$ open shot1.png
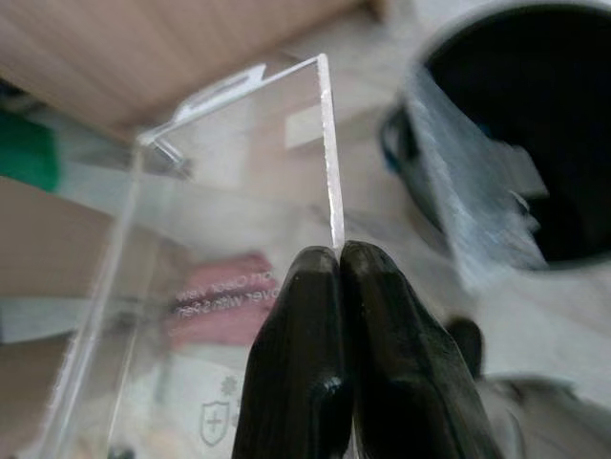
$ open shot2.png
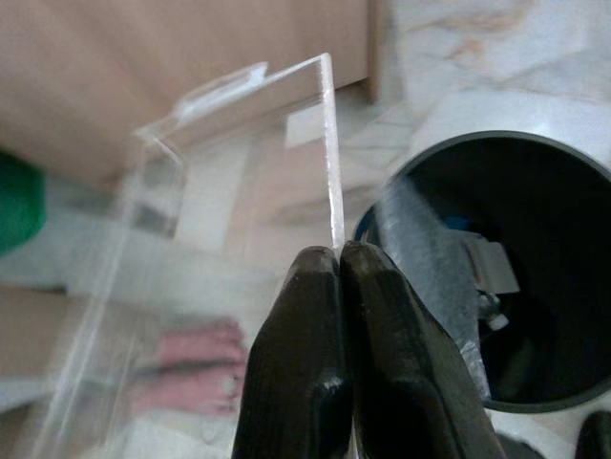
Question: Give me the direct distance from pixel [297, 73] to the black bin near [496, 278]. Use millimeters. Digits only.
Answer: 451

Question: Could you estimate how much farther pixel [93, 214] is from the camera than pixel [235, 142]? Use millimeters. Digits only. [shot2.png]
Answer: 675

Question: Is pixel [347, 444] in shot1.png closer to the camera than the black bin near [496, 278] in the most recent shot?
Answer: yep

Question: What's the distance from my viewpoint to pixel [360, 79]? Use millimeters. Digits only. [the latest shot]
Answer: 797

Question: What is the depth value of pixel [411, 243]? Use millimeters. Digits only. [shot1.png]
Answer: 654

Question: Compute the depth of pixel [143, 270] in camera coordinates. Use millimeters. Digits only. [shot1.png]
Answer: 154

